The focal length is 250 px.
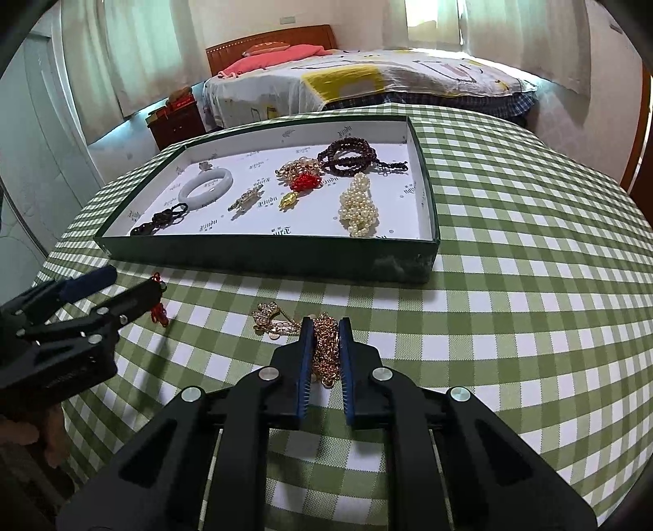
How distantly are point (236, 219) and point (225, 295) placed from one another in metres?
0.081

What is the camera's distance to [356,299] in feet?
0.473

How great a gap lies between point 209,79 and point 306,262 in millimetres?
2451

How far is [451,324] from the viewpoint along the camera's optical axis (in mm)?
124

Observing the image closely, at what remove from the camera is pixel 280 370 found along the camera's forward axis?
79 millimetres

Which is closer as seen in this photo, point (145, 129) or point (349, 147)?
point (349, 147)

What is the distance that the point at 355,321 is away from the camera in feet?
0.443

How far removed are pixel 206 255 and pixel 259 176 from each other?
0.131 m

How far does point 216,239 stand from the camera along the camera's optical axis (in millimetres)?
144

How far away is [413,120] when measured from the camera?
309 mm

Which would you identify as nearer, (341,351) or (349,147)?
(341,351)

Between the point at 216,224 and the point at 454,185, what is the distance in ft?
0.732

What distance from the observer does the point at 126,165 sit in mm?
1773

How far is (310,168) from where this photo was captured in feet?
0.759

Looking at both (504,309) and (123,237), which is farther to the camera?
(123,237)

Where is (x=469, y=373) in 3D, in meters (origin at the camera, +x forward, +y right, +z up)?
(0.104, 0.072, -0.056)

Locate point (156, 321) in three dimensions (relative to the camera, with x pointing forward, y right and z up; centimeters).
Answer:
(14.7, -12.2, -4.1)

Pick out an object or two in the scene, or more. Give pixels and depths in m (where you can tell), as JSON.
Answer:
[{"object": "tray", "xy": [265, 262], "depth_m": 0.155}, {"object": "bangle", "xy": [206, 189]}]
